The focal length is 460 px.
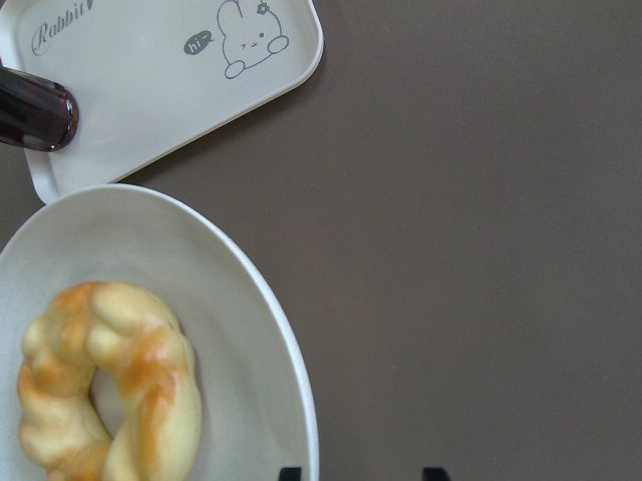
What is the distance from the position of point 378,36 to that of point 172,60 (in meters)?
0.181

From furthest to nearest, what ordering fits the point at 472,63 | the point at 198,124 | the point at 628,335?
the point at 198,124, the point at 472,63, the point at 628,335

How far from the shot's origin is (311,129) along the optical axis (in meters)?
0.353

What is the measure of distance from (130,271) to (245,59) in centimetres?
22.6

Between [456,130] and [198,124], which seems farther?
[198,124]

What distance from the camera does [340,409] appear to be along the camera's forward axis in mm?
344

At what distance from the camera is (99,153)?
0.423m

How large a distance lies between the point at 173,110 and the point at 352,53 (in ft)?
0.529

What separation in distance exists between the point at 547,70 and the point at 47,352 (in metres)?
0.326

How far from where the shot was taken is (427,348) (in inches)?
12.66

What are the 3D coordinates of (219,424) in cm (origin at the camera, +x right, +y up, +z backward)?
(-4.6, -8.2, -20.5)

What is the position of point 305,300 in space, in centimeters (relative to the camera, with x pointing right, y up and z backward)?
(-1.3, -4.7, -35.4)

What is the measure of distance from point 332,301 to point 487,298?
10.9 centimetres

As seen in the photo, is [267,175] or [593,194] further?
[267,175]

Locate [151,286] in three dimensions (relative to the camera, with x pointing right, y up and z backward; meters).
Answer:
(-0.078, -0.022, -0.212)

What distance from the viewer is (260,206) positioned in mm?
367

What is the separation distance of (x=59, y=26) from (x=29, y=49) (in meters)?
0.043

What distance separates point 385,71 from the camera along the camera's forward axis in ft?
1.094

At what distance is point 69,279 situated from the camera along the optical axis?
22.6cm

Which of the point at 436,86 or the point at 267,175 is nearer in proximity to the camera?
the point at 436,86

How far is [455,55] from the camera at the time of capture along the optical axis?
0.317 m

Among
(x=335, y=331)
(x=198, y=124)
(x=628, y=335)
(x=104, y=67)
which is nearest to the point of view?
(x=628, y=335)

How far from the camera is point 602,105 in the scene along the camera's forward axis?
0.286m
